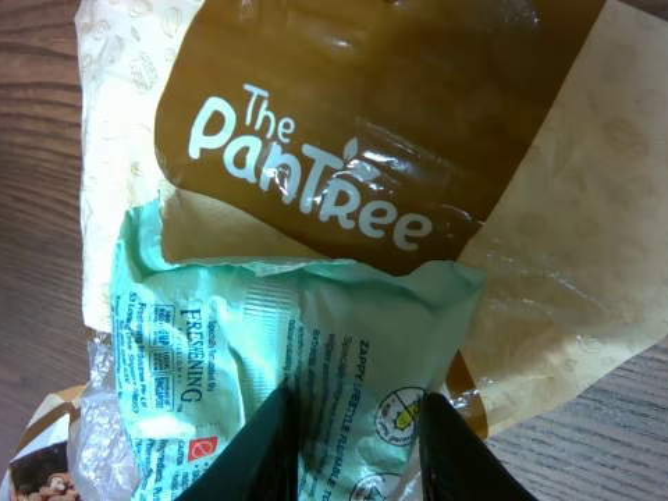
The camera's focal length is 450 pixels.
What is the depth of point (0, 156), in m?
0.175
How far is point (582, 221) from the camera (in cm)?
8.5
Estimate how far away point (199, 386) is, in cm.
8.9
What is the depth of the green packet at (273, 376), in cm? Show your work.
Real size ≈ 6.1 cm
Edge pixels: (115, 344), (417, 406)
Apparent size = √((417 − 115)² + (406 − 344)²) = 308 px
Distance = focal length × real size / apparent size = 450 × 6.1 / 308 = 8.9 cm
